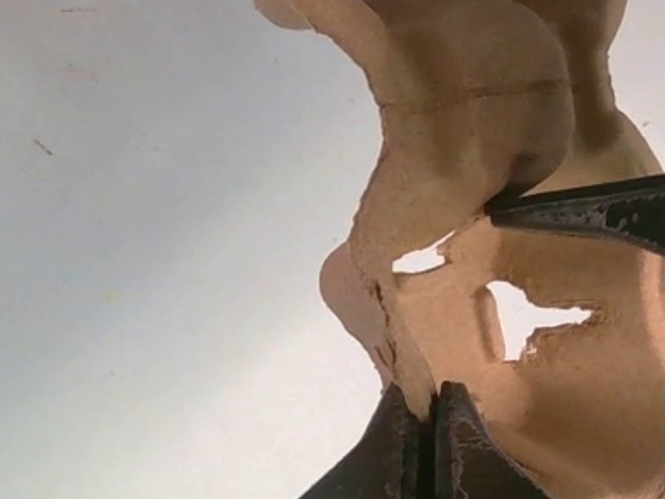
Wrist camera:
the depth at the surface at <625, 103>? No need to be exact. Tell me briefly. Looks like 391 mm.
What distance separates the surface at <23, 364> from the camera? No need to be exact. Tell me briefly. Looks like 362 mm.
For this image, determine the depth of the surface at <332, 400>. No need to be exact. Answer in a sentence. The depth is 367 mm.
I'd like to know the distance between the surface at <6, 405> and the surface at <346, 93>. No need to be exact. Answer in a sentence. They're about 218 mm apart.
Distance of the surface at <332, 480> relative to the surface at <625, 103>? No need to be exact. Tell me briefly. About 355 mm, straight-line.
